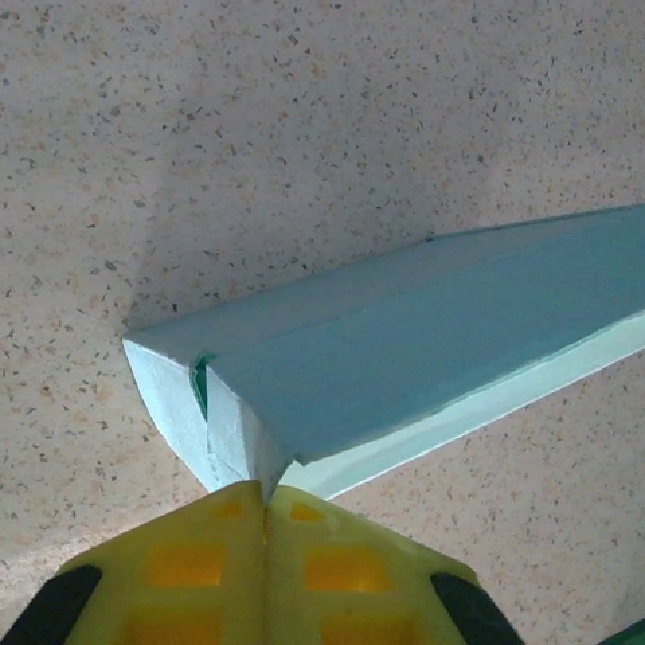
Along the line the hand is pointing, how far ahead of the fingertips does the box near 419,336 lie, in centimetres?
2.8
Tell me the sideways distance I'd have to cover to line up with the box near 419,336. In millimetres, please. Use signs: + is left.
-32
